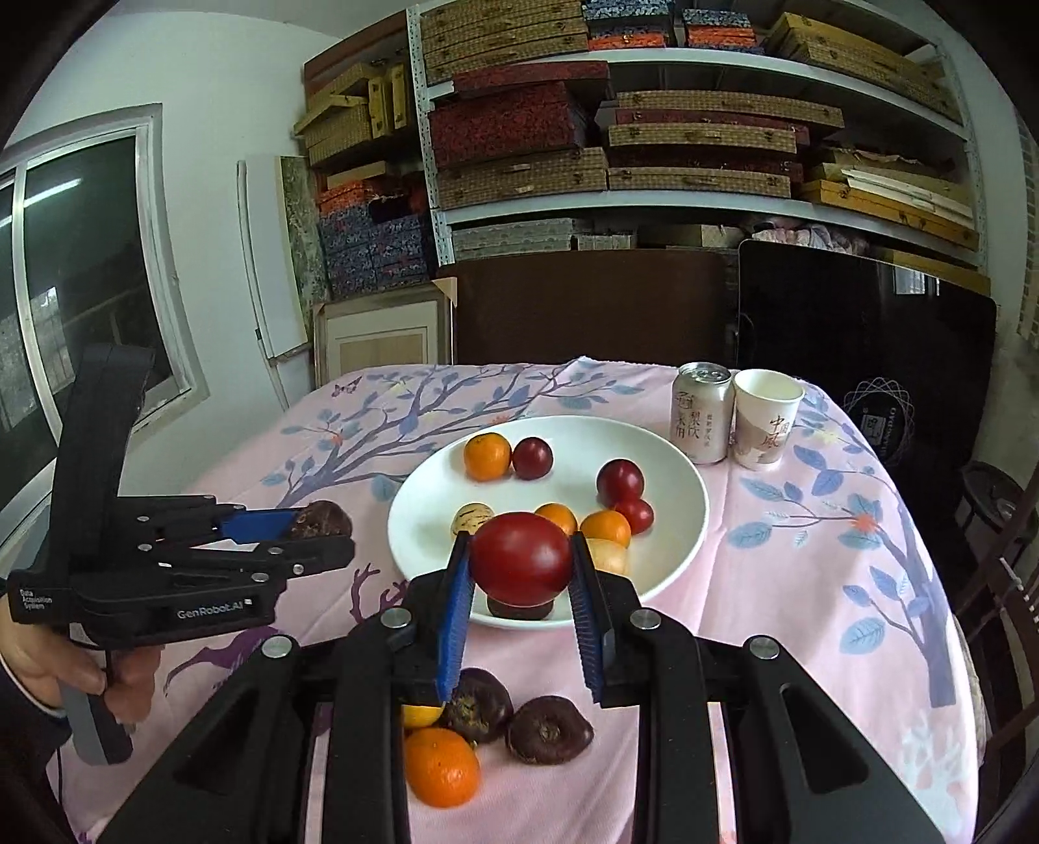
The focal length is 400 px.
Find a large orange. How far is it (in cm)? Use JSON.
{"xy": [488, 452], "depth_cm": 36.9}
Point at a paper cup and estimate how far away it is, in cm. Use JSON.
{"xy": [759, 429], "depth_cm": 32.6}
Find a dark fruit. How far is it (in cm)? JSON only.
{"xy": [550, 731], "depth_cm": 16.7}
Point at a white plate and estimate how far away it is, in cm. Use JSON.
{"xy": [438, 487], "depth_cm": 37.2}
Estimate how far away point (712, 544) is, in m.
0.28
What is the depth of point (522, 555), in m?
0.11
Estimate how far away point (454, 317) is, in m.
1.22
